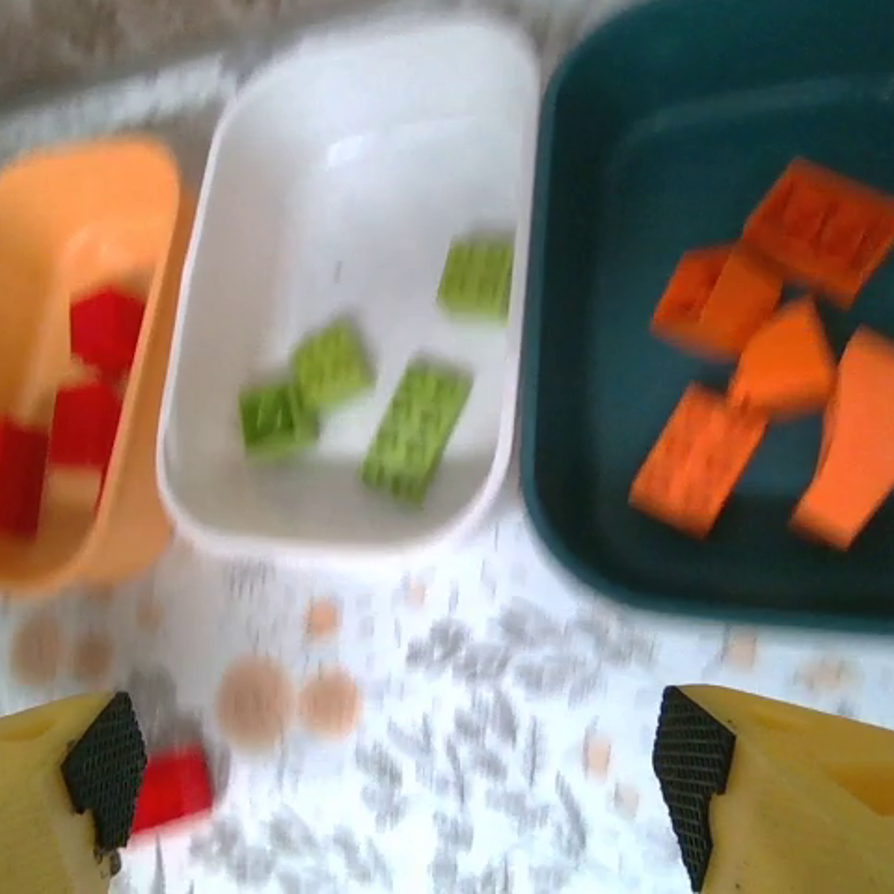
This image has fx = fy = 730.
how far ahead along the gripper direction is the white tray at (379,144)
No need to be exact.
Roughly 35 centimeters
Which way should you move, and how far in each direction, so you point directly at the orange tray at (77,218)? No need to be exact.
Left: 20 centimeters, then up: 1 centimeter
Estimate the distance from the camera to the orange lego at (690,474). No need to be exact.
Roughly 28 centimeters
What's the straight-line gap from fingertip to the red lego at (10,457)? No need to be exact.
Roughly 39 centimeters
Does the hand's line of travel pass the white tray at (379,144) at a distance of 2 centimeters or less? Yes or no?
No
how far forward must the claw go to be level with the orange tray at (77,218)
No need to be exact.
Roughly 40 centimeters
